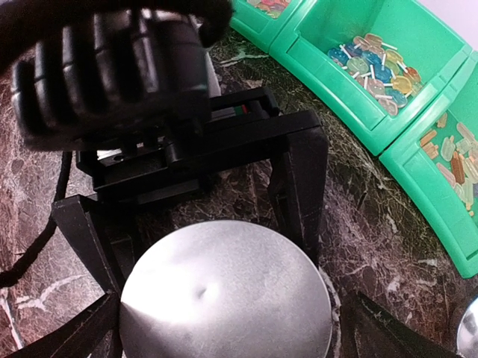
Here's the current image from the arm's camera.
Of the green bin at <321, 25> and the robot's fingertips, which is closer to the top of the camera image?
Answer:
The green bin at <321, 25>.
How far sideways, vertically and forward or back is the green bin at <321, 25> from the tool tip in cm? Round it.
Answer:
8cm to the right / 13cm up / 16cm forward.
